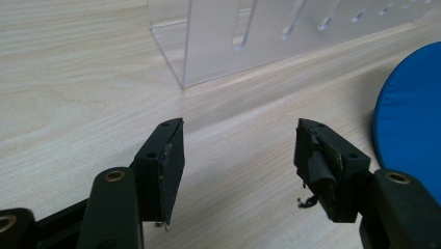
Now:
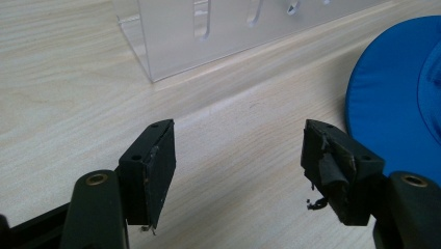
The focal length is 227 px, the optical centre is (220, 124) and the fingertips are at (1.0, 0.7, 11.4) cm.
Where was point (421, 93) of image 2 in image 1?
out of view
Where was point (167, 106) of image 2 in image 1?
[198, 112]
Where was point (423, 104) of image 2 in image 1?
out of view
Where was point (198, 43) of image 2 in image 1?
[233, 51]
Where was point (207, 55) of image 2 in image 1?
[239, 64]
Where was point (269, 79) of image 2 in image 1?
[297, 92]
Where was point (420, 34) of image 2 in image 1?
out of view
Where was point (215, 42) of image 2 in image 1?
[249, 51]
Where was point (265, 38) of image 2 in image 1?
[293, 52]
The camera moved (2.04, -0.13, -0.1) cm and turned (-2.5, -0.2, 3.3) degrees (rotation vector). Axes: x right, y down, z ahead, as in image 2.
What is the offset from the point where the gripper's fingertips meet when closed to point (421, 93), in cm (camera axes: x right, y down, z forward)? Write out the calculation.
Same point in image 1: out of view, so can't triangulate
Depth by eye ≈ 16.4 cm
Right of the camera ≈ 14.7 cm
Down from the camera ≈ -2.3 cm
From the fingertips = (right, down, depth) − fingertips = (14.7, -2.3, 16.4) − (1.0, 0.7, 11.4) = (13.7, -3.0, 5.0) cm
Would the fingertips close on that exact spot? no
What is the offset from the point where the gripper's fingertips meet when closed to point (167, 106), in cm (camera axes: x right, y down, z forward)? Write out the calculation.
Same point in image 1: (198, 112)
Lens distortion: small
With the camera's turn undone = (198, 112) rotated by (2.5, 0.2, -3.3) degrees = (198, 103)
Shift in x = 198 − 167 = 31 px
Pixels from centre = 198 − 220 = -22 px
Depth = (focal length × move right − pixels from centre × move ahead) ÷ shift = (227 × 2.04 − (-22) × (-0.1)) ÷ 31 = (463.08 − 2.2) ÷ 31 = 460.88 ÷ 31 = 14.9 cm
Right of the camera = (x − centre x) × depth ÷ focal length = (167 − 220) × 14.9 ÷ 227 = -3.5 cm
Down from the camera = (y − centre y) × depth ÷ focal length = (106 − 124) × 14.9 ÷ 227 = -1.2 cm
From the fingertips = (right, down, depth) − fingertips = (-3.5, -1.2, 14.9) − (1.0, 0.7, 11.4) = (-4.5, -1.9, 3.5) cm
Would the fingertips close on that exact spot? no
